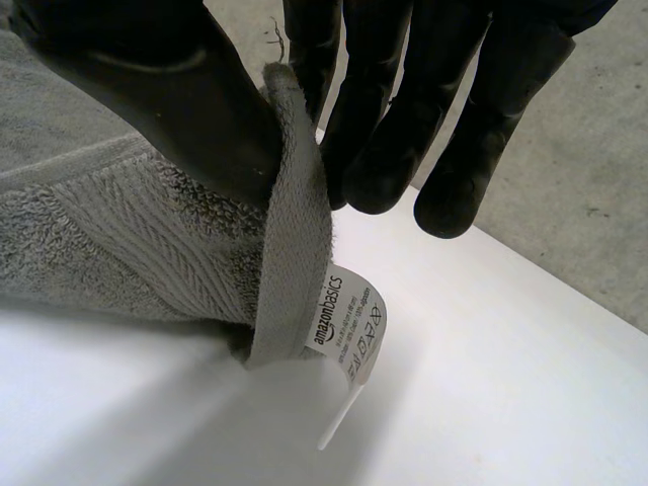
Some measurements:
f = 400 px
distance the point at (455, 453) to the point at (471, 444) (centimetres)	1.5
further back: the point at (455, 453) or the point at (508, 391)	point at (508, 391)
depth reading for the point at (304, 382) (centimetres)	20.1
